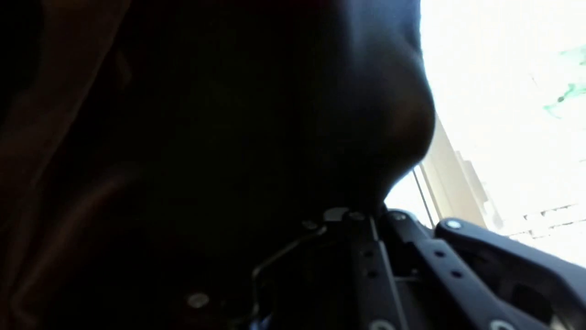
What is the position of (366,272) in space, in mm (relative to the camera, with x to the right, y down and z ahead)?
(19, 28, 89)

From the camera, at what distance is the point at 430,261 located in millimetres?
94

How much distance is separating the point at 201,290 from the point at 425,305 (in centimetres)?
5.8

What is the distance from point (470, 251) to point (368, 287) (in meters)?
0.051

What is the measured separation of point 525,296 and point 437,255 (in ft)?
0.103

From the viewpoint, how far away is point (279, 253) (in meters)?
0.103

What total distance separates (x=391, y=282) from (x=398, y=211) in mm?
50

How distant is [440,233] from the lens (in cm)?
11.9

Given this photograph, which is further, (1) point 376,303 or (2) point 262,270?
(2) point 262,270

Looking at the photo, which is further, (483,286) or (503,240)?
(503,240)

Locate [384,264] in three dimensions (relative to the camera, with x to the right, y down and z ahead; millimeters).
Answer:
(25, 27, 93)

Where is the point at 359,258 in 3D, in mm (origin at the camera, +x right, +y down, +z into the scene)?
(18, 26, 95)

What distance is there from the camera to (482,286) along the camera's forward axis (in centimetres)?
8.2

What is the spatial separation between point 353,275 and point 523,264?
5.5 cm

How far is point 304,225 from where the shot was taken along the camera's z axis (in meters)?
0.118

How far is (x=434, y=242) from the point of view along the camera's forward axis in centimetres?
10.3

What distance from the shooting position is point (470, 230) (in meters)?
0.117

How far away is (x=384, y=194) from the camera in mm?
132

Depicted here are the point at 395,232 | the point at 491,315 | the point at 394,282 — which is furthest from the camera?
the point at 395,232

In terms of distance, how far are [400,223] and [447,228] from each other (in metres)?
0.016

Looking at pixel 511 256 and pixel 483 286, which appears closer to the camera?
pixel 483 286

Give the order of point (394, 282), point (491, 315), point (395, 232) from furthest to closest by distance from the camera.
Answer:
point (395, 232) > point (394, 282) > point (491, 315)

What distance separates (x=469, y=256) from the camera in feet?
0.368
